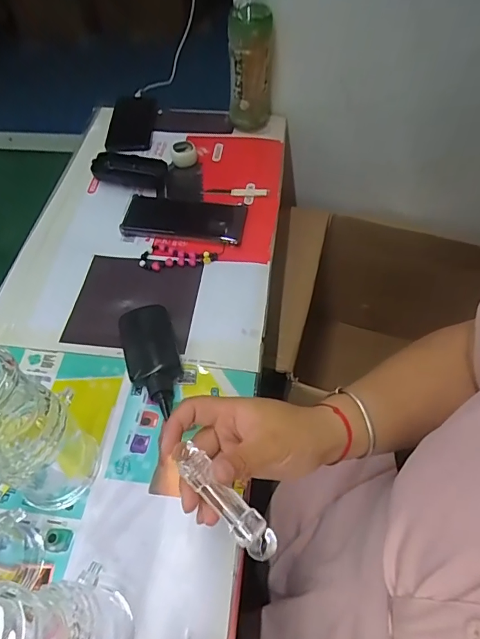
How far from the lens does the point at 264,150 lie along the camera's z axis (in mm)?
731

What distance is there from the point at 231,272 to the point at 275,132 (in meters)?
0.308

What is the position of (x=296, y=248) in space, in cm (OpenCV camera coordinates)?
(11.1, -13.9, 87.5)

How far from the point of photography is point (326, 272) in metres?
0.934

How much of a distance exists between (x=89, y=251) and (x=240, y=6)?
39.7cm

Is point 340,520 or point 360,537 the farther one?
point 340,520

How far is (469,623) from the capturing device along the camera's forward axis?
0.730 ft

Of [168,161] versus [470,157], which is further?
[470,157]

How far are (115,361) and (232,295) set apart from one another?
0.162 meters

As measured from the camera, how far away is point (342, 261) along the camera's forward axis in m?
0.901

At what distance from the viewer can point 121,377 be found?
474mm

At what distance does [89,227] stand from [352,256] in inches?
20.17

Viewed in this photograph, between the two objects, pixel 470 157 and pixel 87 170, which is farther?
pixel 470 157

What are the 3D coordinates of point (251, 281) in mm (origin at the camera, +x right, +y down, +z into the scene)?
(14, -48, 562)

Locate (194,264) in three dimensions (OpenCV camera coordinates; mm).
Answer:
(-59, -71, 571)

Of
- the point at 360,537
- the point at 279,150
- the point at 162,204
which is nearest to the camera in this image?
the point at 360,537

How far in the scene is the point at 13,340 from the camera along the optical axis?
0.507 meters

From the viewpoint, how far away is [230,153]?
2.351ft

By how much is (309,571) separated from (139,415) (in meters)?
0.229

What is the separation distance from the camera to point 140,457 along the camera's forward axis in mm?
421

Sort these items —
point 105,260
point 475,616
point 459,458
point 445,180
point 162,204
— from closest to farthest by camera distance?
point 475,616, point 459,458, point 105,260, point 162,204, point 445,180

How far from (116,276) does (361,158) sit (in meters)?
0.478

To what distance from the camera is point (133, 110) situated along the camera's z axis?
77.3 cm
